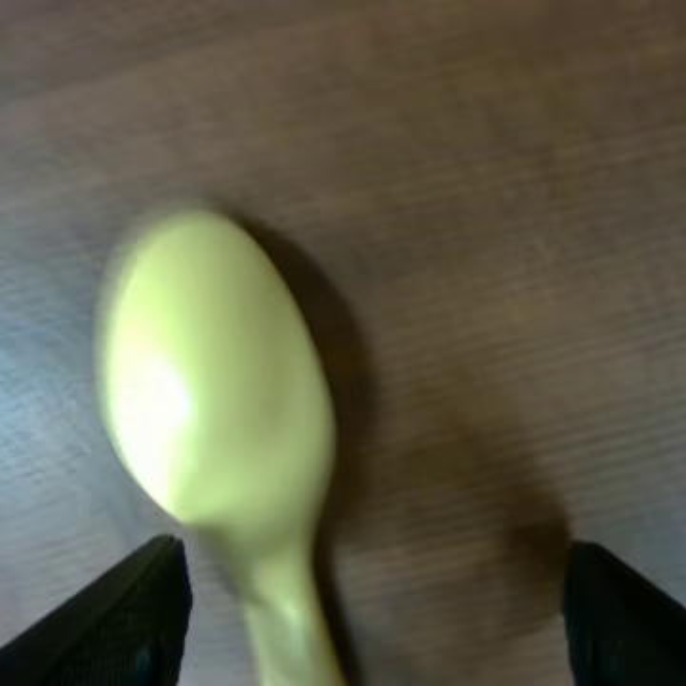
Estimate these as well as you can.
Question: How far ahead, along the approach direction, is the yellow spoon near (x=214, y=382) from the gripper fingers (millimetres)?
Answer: The yellow spoon near (x=214, y=382): 7 mm.

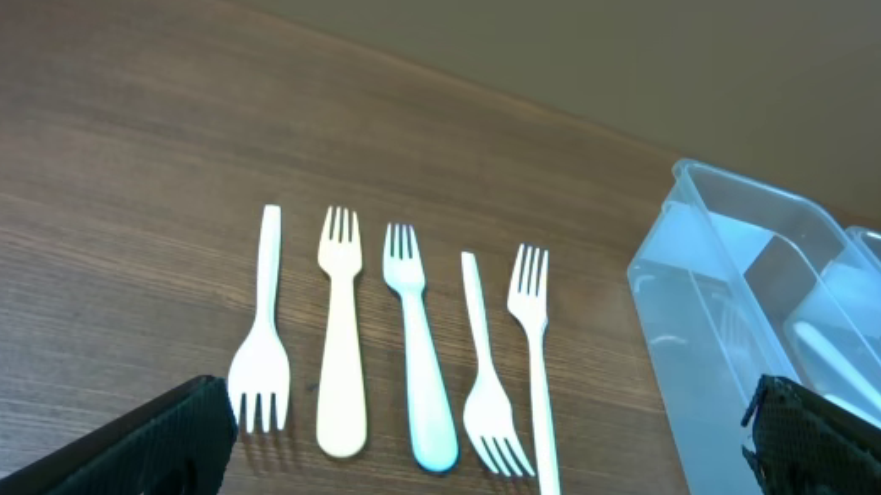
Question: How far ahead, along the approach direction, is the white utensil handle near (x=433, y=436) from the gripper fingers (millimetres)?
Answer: The white utensil handle near (x=433, y=436): 115 mm.

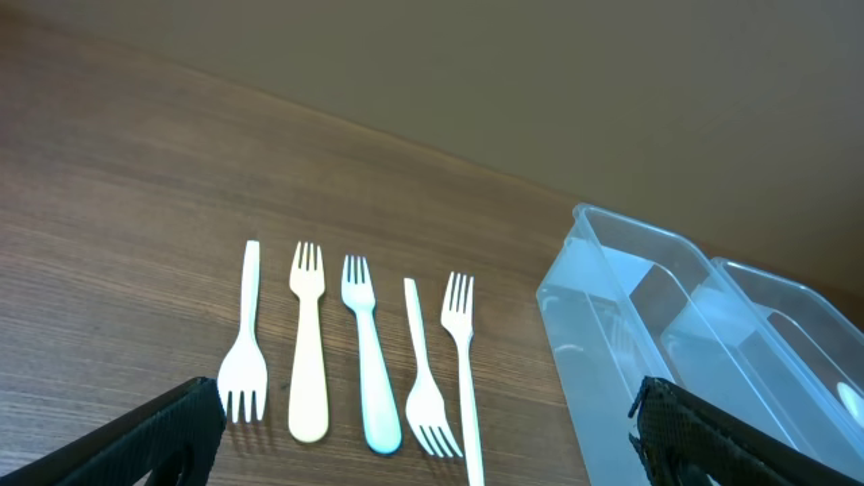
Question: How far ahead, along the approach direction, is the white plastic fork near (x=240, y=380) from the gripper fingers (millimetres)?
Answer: The white plastic fork near (x=240, y=380): 120 mm.

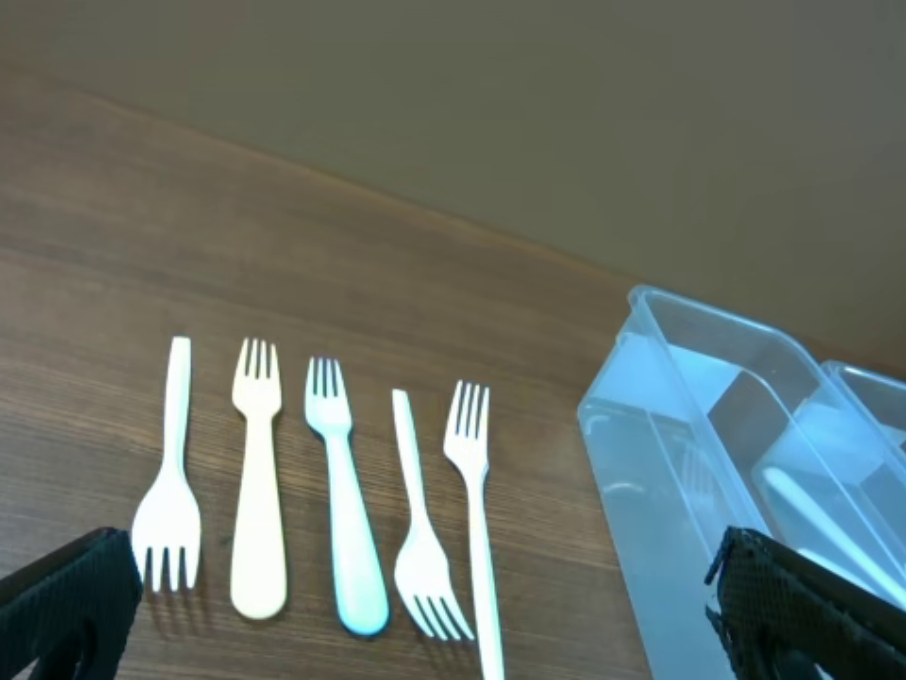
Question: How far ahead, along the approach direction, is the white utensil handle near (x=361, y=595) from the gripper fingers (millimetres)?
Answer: The white utensil handle near (x=361, y=595): 115 mm.

